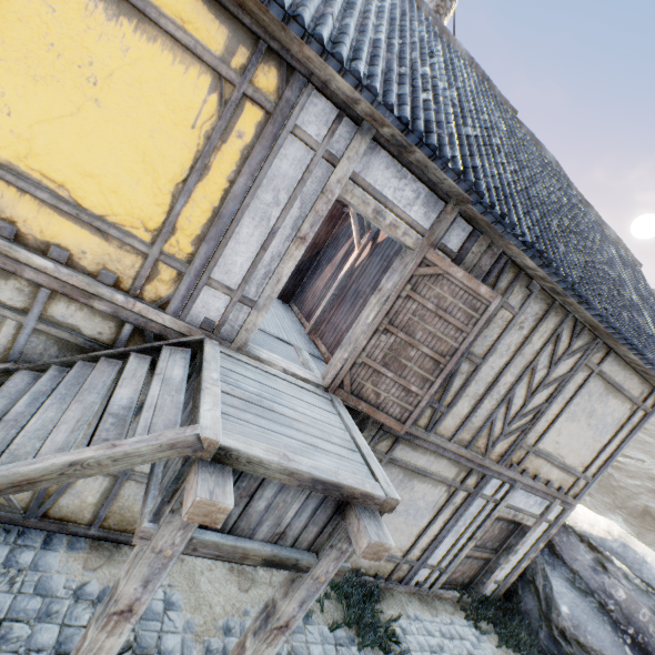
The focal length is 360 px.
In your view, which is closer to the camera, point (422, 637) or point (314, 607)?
point (314, 607)

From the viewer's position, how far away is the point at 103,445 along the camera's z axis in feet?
7.31

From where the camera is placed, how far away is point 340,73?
3024 mm

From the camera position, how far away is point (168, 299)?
3773 millimetres

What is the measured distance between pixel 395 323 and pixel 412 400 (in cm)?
108

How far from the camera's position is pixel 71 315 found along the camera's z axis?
353cm

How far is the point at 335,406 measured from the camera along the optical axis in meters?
4.29

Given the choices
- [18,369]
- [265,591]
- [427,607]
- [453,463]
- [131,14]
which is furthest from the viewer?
[427,607]

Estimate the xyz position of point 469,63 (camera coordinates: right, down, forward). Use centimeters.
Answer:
(257, -479, 656)

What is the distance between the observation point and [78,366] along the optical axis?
11.2 feet

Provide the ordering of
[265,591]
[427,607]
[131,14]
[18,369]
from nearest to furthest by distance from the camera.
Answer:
1. [131,14]
2. [18,369]
3. [265,591]
4. [427,607]

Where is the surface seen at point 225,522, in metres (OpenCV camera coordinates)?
(-0.78, 1.50, 2.70)

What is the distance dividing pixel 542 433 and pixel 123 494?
6.66 meters

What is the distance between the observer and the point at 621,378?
644 centimetres

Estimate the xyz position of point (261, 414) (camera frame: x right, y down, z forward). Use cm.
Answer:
(-58, 77, 310)

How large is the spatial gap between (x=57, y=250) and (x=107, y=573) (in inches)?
147

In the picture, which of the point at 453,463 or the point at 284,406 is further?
the point at 453,463

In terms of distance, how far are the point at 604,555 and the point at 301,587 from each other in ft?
27.6

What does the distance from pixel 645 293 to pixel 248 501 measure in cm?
979

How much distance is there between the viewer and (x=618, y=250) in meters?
8.69

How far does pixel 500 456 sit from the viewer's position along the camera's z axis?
6234 mm

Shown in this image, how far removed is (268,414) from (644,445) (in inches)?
2332
